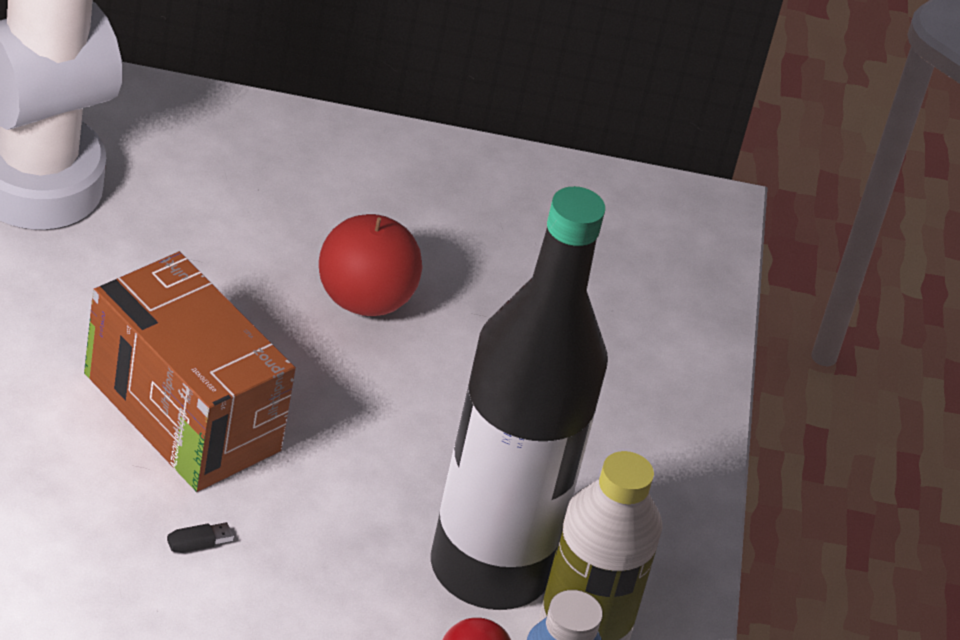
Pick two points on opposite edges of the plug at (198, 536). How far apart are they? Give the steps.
Physical span: about 3.9 cm
Edges: (168, 543), (230, 530)
Apparent span = sqrt((230 - 168)^2 + (543 - 530)^2) = 63 px
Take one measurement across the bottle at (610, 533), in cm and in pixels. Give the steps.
Physical span: about 9.3 cm
Edges: (593, 597), (633, 452)
Apparent span = sqrt((633 - 593)^2 + (597 - 452)^2) = 150 px
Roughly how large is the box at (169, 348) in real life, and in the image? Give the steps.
Physical span: about 14.7 cm
Edges: (107, 283), (270, 455)
Apparent span = sqrt((270 - 107)^2 + (455 - 283)^2) = 237 px
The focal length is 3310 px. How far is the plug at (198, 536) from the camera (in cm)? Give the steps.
Distance = focal length * physical span / apparent span = 3310 * 3.9 / 63 = 204.9 cm
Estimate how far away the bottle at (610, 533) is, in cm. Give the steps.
Distance = focal length * physical span / apparent span = 3310 * 9.3 / 150 = 205.2 cm
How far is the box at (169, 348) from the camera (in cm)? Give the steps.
Distance = focal length * physical span / apparent span = 3310 * 14.7 / 237 = 205.3 cm
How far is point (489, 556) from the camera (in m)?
1.977
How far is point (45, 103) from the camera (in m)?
2.109
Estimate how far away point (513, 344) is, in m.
1.877
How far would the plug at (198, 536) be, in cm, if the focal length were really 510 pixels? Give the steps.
Distance = focal length * physical span / apparent span = 510 * 3.9 / 63 = 31.6 cm
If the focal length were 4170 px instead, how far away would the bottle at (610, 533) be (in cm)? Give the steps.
Distance = focal length * physical span / apparent span = 4170 * 9.3 / 150 = 258.5 cm
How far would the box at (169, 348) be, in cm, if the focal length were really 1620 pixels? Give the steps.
Distance = focal length * physical span / apparent span = 1620 * 14.7 / 237 = 100.5 cm
